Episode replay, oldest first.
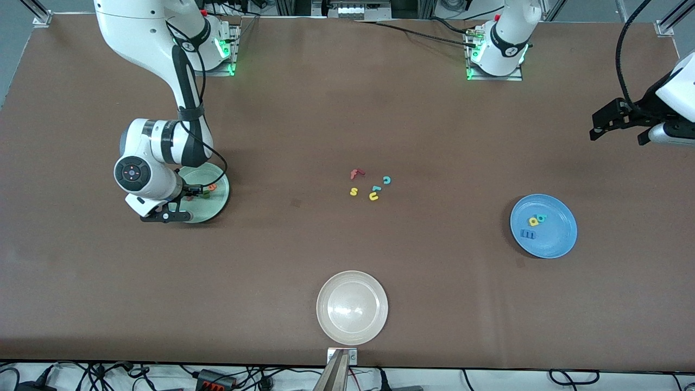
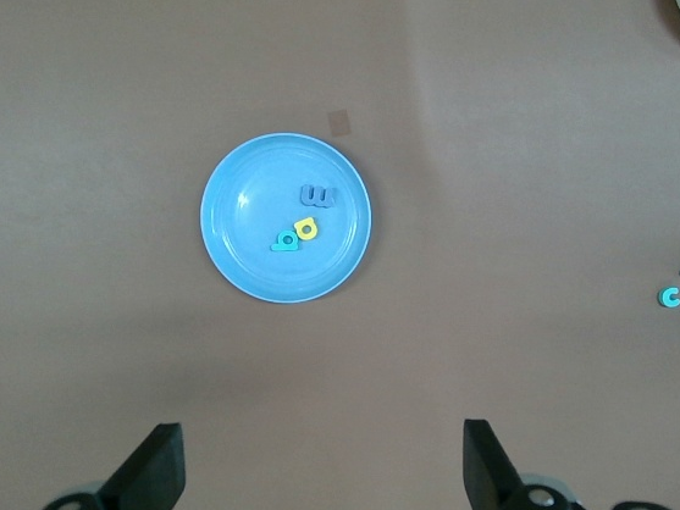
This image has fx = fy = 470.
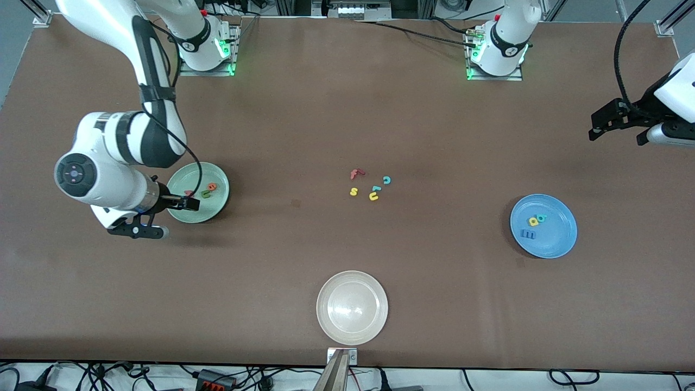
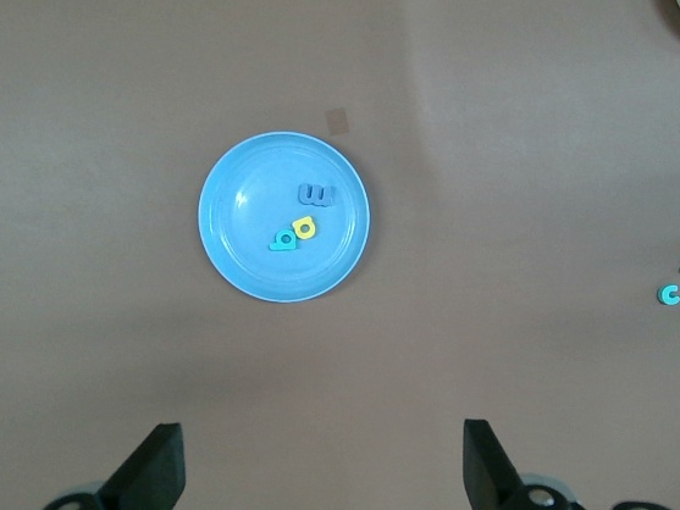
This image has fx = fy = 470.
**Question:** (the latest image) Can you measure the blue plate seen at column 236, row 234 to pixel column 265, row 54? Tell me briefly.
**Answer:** It's about 215 mm.

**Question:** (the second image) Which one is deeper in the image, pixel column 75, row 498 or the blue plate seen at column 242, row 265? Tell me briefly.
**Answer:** Looks like the blue plate seen at column 242, row 265.

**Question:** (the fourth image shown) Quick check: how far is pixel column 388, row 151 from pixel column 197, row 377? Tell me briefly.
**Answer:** roughly 366 mm

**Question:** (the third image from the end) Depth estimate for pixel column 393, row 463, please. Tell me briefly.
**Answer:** Somewhere near 605 mm.

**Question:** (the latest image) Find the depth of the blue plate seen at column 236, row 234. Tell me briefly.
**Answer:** I'd estimate 571 mm.

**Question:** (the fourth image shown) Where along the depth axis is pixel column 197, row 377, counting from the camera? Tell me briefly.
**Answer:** Roughly 597 mm from the viewpoint.

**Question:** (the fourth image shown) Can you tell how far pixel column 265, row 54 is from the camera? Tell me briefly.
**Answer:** I'd say 554 mm.

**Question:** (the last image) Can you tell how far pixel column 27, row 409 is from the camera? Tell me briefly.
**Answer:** It's about 606 mm away.

